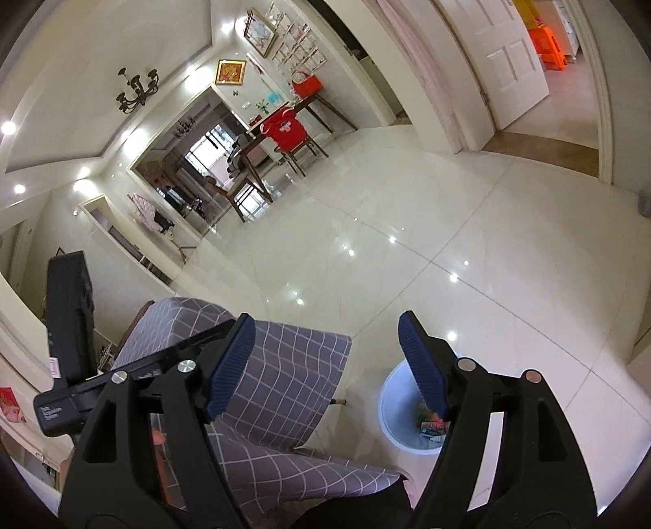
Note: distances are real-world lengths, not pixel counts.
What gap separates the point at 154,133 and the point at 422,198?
4454mm

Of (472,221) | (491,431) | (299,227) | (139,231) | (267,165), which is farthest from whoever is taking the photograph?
(267,165)

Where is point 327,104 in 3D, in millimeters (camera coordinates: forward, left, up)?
(2723, -16, 1829)

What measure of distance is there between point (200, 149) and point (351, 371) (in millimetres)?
4993

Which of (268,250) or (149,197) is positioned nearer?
(268,250)

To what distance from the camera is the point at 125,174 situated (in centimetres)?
325.5

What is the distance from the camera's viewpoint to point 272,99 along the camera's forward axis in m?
3.818

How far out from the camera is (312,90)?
265.7 cm

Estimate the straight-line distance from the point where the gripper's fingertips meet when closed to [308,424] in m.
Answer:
0.445

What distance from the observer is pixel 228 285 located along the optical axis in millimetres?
2142

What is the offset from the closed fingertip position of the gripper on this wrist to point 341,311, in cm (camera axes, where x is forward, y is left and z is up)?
(100.7, -6.7, -23.8)

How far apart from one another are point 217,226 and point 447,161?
3.792 m

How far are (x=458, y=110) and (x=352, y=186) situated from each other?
1025 mm

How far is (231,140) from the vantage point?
4433 millimetres

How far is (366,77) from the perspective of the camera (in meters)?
2.114

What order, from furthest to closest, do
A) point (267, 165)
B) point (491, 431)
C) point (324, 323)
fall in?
point (267, 165) → point (324, 323) → point (491, 431)

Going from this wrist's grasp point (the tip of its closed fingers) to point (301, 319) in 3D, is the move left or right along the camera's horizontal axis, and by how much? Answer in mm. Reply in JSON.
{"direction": "left", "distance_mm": 131}

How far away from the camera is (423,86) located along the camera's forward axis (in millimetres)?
1096

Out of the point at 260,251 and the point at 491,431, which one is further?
the point at 260,251

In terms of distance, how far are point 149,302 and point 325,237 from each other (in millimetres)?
2635

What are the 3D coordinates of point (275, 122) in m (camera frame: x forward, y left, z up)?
(2.441, 0.559, 1.419)

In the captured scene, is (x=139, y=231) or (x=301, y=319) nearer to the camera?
(x=301, y=319)

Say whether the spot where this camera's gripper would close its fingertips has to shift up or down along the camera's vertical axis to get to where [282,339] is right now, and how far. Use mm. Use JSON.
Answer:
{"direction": "down", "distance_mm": 141}

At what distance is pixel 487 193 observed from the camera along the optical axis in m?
1.025

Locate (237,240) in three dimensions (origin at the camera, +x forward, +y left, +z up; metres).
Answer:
(2.824, 1.048, 0.135)

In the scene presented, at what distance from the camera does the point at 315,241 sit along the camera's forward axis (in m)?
1.696

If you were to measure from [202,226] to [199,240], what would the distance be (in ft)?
1.246
